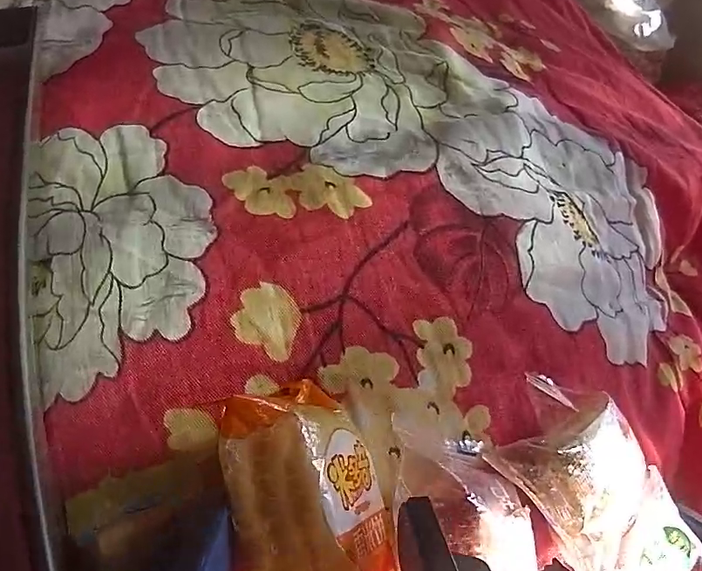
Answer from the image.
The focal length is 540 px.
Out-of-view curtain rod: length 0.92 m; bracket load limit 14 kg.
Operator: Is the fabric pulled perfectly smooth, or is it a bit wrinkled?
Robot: A bit wrinkled
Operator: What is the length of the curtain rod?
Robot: The curtain rod is 0.92 m long.
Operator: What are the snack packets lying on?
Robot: A red floral cloth
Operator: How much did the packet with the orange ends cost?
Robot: I can't tell its price from the photo.
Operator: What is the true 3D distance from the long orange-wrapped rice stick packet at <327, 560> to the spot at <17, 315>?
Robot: Approximately 91 mm.
